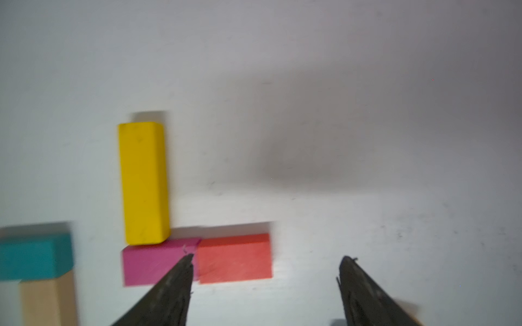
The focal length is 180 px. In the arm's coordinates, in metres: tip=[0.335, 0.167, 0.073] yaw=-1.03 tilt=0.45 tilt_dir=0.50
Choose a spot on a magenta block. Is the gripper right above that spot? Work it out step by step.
Magenta block: at (147, 260)
Spot straight below the gripper: (265, 224)
Offset right in the image ≈ -0.093 m
Offset up in the image ≈ -0.023 m
Image right, in the arm's axes = (cos(yaw), sin(yaw)) = (cos(-1.03), sin(-1.03)) = (0.515, -0.857)
Image up, in the arm's axes = (-sin(yaw), cos(yaw)) = (0.857, 0.515)
Move = offset right × image right + offset up × image up = -0.093 × (0.515, -0.857) + (-0.023) × (0.857, 0.515) = (-0.068, 0.068) m
Goal = tip + move = (0.335, 0.167) + (-0.068, 0.068) = (0.267, 0.235) m
Length of the move = √((-0.068)² + 0.068²) = 0.096 m
Lined up (within 0.02 m)? 0.096 ≥ 0.02, so no
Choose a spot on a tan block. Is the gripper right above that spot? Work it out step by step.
Tan block: at (47, 297)
Spot straight below the gripper: (265, 224)
Offset right in the image ≈ -0.175 m
Offset up in the image ≈ -0.052 m
Image right, in the arm's axes = (cos(yaw), sin(yaw)) = (cos(-1.03), sin(-1.03)) = (0.515, -0.857)
Image up, in the arm's axes = (-sin(yaw), cos(yaw)) = (0.857, 0.515)
Move = offset right × image right + offset up × image up = -0.175 × (0.515, -0.857) + (-0.052) × (0.857, 0.515) = (-0.135, 0.123) m
Goal = tip + move = (0.335, 0.167) + (-0.135, 0.123) = (0.200, 0.290) m
Length of the move = √((-0.135)² + 0.123²) = 0.183 m
Lined up (within 0.02 m)? 0.183 ≥ 0.02, so no
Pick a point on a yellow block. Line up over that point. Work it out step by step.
Yellow block: at (142, 140)
Spot straight below the gripper: (265, 224)
Offset right in the image ≈ -0.096 m
Offset up in the image ≈ 0.065 m
Image right, in the arm's axes = (cos(yaw), sin(yaw)) = (cos(-1.03), sin(-1.03)) = (0.515, -0.857)
Image up, in the arm's axes = (-sin(yaw), cos(yaw)) = (0.857, 0.515)
Move = offset right × image right + offset up × image up = -0.096 × (0.515, -0.857) + 0.065 × (0.857, 0.515) = (0.006, 0.116) m
Goal = tip + move = (0.335, 0.167) + (0.006, 0.116) = (0.341, 0.283) m
Length of the move = √(0.006² + 0.116²) = 0.116 m
Already lined up (within 0.02 m)? 0.116 ≥ 0.02, so no
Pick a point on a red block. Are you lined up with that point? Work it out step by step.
Red block: at (232, 258)
Spot straight below the gripper: (265, 224)
Offset right in the image ≈ -0.026 m
Offset up in the image ≈ -0.022 m
Image right, in the arm's axes = (cos(yaw), sin(yaw)) = (cos(-1.03), sin(-1.03)) = (0.515, -0.857)
Image up, in the arm's axes = (-sin(yaw), cos(yaw)) = (0.857, 0.515)
Move = offset right × image right + offset up × image up = -0.026 × (0.515, -0.857) + (-0.022) × (0.857, 0.515) = (-0.032, 0.011) m
Goal = tip + move = (0.335, 0.167) + (-0.032, 0.011) = (0.303, 0.178) m
Length of the move = √((-0.032)² + 0.011²) = 0.034 m
Lined up (within 0.02 m)? 0.034 ≥ 0.02, so no
